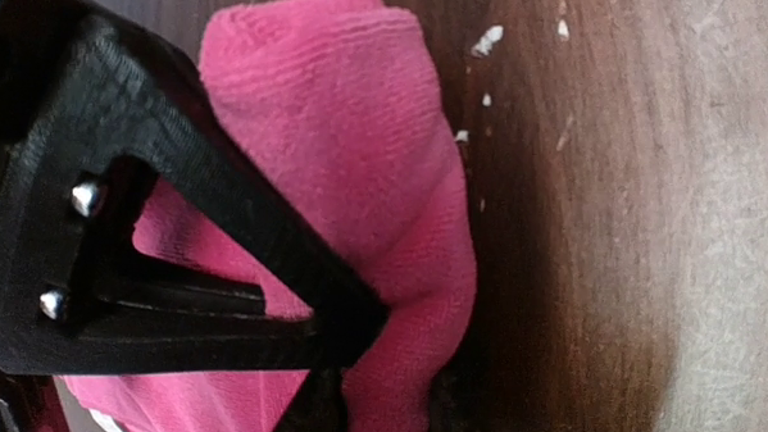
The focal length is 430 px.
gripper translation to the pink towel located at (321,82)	1.1 cm to the left, 6.8 cm up, 0.6 cm forward
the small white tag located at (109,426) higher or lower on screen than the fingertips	lower
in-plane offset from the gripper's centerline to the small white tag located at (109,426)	14.7 cm to the left, 11.8 cm down
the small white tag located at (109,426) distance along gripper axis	3.0 cm
